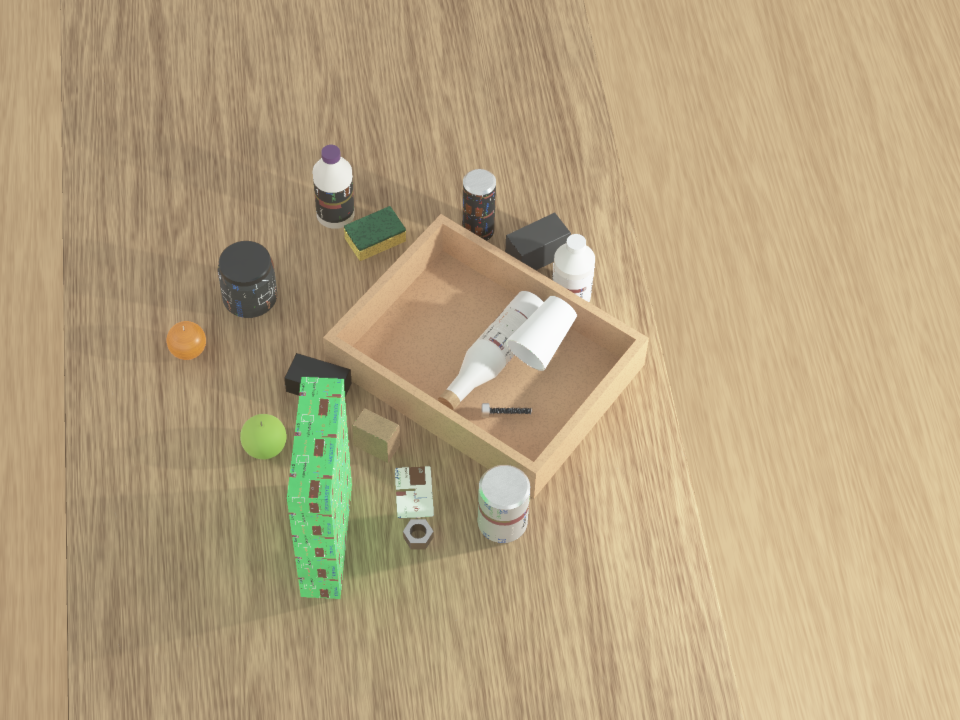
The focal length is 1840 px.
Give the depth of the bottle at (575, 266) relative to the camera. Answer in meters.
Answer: 2.86 m from the camera.
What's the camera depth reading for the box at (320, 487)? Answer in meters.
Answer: About 2.42 m from the camera.
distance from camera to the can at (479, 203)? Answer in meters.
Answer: Close to 2.93 m.
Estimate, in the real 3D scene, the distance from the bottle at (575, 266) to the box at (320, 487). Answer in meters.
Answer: It comes to 0.64 m.
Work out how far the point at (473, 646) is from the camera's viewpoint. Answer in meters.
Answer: Maybe 2.62 m.
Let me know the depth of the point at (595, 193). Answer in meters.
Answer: Depth: 3.08 m.
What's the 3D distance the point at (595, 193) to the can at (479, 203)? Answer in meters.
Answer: They're about 0.25 m apart.
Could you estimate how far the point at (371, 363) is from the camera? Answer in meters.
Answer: Close to 2.80 m.
